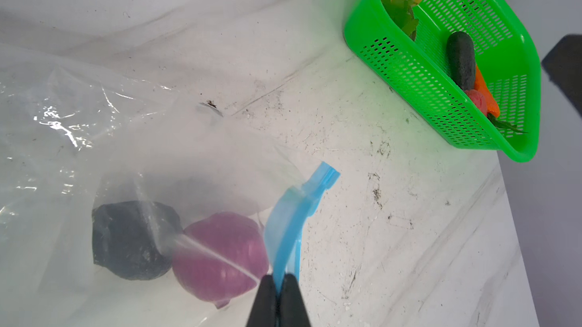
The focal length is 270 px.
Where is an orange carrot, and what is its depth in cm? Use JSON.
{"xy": [479, 86], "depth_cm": 49.6}
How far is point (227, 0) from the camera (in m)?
0.339
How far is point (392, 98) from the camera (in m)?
0.439
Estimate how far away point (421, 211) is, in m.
0.415
